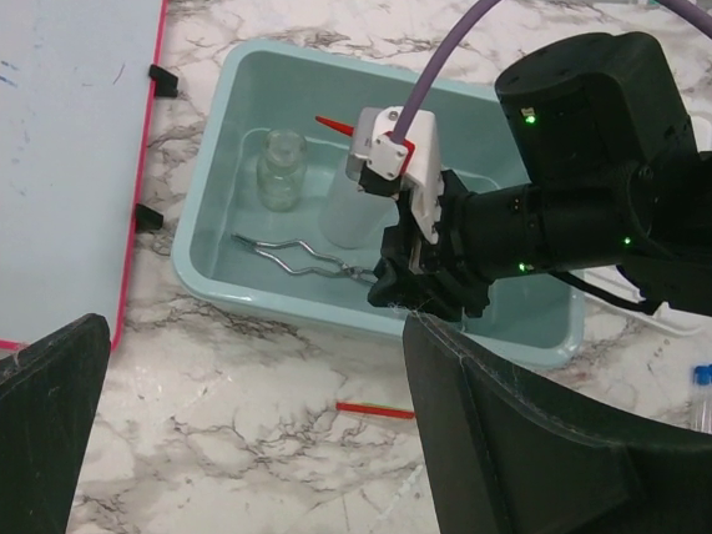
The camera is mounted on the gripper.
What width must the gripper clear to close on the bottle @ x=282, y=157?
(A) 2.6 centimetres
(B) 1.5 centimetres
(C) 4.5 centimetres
C
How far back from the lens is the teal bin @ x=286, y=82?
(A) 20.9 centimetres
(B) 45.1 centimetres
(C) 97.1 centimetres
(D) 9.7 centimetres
B
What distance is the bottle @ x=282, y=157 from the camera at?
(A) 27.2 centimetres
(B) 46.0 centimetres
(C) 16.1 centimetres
B
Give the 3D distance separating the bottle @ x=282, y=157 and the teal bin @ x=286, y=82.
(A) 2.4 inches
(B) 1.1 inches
A
